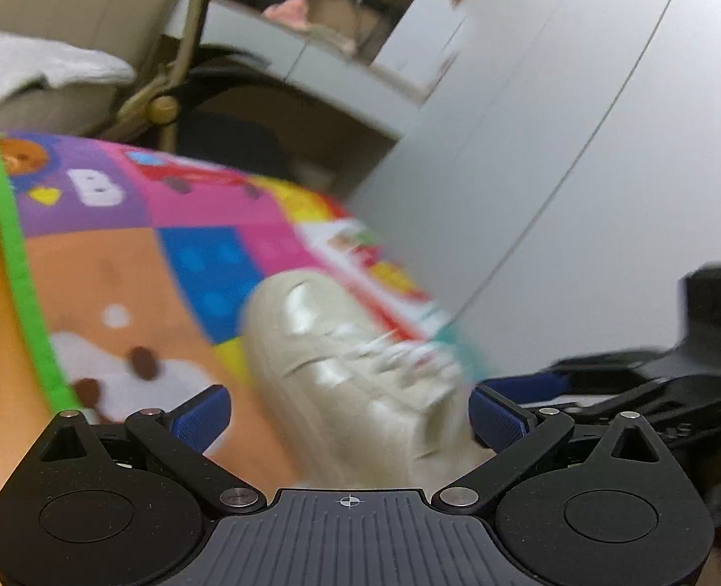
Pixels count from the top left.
the spot at pixel 463,258 depth (from camera): 87 cm
the spot at pixel 155,478 distance from lens: 6 cm
camera range to the spot at pixel 49,363: 14 cm
front-most of the spot at pixel 314,578, the spot at pixel 124,333: the spot at pixel 314,578
distance the spot at pixel 350,441 to the spot at pixel 155,478: 12 cm
camera-to-spot at pixel 282,580 distance: 4 cm
line length the spot at pixel 282,580 to the spot at pixel 49,363: 18 cm
the spot at pixel 350,441 camera range: 17 cm
